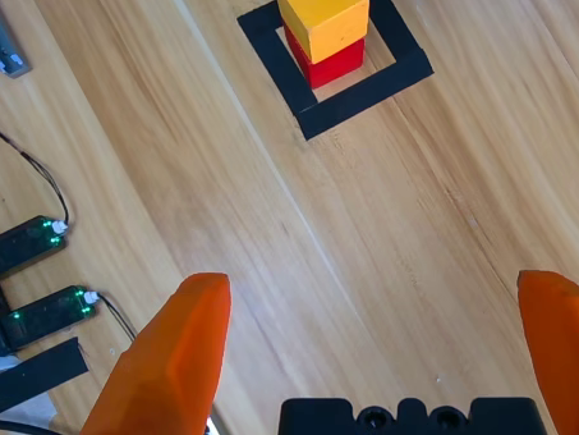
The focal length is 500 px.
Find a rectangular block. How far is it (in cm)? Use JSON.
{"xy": [348, 59], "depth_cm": 33.1}
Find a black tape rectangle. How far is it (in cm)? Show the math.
Location: (58, 365)
Edges: (14, 367), (29, 398)
Size in pixels = sqrt((29 - 14)^2 + (398 - 367)^2) = 34 px
Physical size: about 2.3 cm
Depth = focal length * physical size / size in pixels = 500 * 2.3 / 34 = 33.8 cm
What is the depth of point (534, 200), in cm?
34.7
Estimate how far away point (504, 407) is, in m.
0.082
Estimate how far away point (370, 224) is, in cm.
34.4
